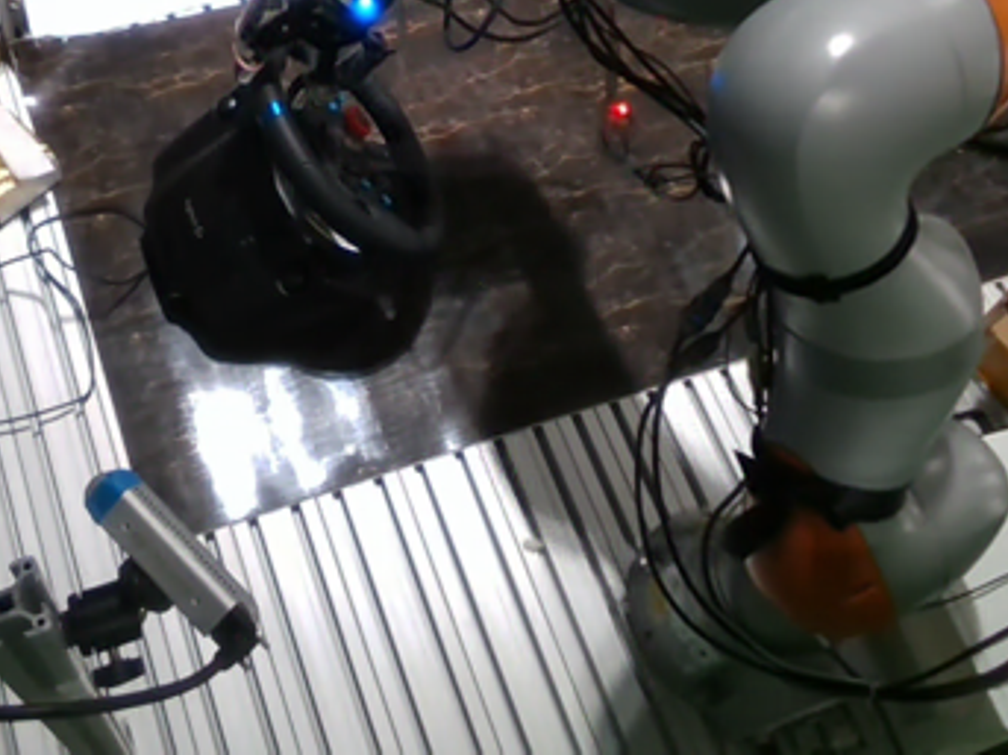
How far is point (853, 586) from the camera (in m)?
0.939
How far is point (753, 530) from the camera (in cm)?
97.4
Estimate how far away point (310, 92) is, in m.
1.255
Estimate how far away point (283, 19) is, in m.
1.218
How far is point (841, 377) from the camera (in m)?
0.891
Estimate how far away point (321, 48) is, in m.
1.219
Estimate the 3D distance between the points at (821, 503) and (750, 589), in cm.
10.1
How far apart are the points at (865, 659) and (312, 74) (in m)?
0.683
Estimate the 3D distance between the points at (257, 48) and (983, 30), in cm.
63.5
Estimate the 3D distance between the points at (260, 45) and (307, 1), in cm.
6.3
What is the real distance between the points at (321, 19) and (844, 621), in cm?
65.2
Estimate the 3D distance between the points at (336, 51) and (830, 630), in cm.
63.3
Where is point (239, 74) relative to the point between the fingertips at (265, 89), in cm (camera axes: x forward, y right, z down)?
-2.5, -2.2, -1.1
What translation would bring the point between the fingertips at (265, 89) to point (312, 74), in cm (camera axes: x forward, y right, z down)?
-0.3, 4.5, -1.4
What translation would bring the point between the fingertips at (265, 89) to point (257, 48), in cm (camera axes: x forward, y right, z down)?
-5.1, -0.3, -3.2
